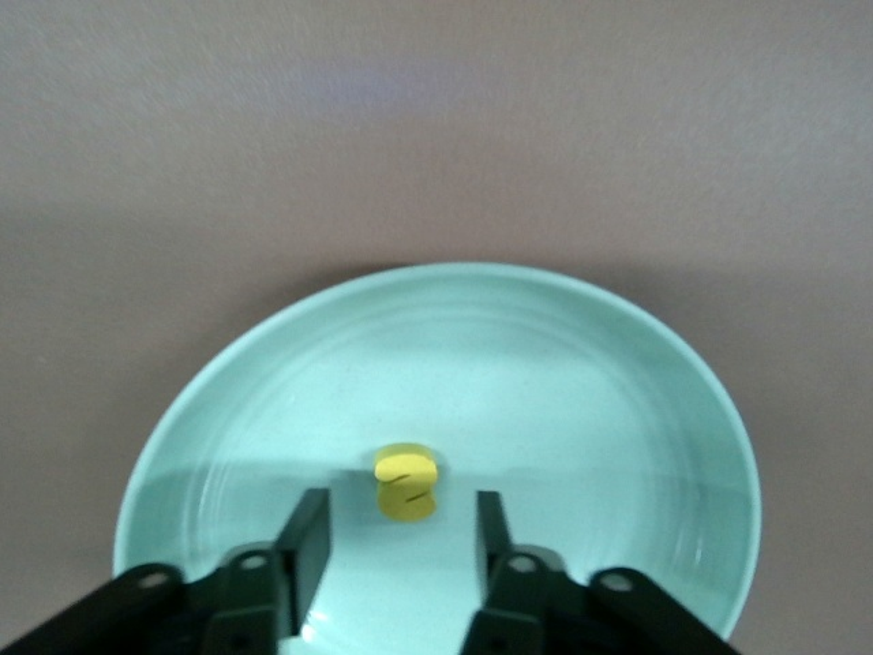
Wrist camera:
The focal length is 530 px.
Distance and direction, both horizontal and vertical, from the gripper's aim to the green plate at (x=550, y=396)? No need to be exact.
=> right: 46 mm, then up: 38 mm
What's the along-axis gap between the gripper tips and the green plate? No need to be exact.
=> 7 mm
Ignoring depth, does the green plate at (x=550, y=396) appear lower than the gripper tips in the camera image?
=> no
